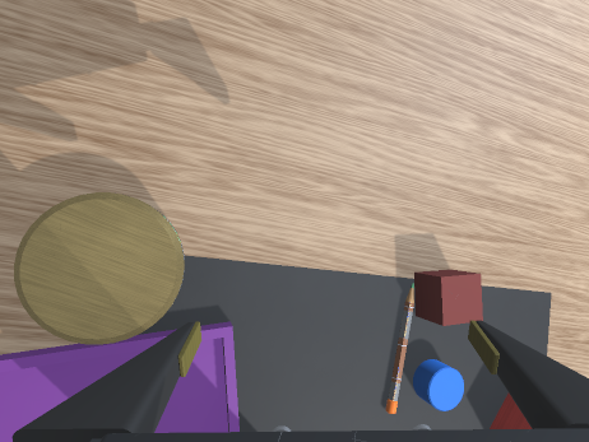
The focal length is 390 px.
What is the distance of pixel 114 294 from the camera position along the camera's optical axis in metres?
0.22

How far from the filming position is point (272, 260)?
282mm

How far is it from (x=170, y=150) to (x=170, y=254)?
7.6 cm

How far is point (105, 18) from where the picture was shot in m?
0.26

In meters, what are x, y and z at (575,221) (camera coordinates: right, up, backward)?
(0.271, 0.000, -0.361)

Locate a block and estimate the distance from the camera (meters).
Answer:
(448, 297), 0.279 meters

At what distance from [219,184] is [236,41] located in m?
0.10

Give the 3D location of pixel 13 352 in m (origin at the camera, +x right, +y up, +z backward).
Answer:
(-0.165, -0.077, -0.240)

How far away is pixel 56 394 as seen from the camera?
0.796ft

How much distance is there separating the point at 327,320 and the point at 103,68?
22.9cm

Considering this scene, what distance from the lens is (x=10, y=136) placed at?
24.3 cm

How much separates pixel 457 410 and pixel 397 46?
30.6cm

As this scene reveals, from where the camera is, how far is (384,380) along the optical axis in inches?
11.93

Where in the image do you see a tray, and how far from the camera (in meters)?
[23,389], 0.238 meters

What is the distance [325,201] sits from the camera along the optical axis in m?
0.29

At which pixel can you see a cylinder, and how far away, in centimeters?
[439,385], 29.1 centimeters

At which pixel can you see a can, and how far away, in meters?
(98, 268), 0.221 meters

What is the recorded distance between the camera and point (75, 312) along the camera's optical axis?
0.22m

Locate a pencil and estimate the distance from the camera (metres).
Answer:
[400, 353], 0.299 metres
